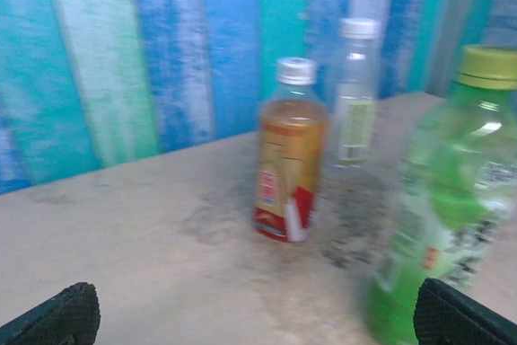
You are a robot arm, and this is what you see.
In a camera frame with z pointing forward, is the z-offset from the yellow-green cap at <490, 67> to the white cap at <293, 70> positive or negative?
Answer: positive
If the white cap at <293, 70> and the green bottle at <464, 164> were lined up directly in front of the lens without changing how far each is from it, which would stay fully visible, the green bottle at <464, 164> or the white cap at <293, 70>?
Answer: the green bottle
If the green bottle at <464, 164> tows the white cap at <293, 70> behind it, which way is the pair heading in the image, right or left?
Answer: right
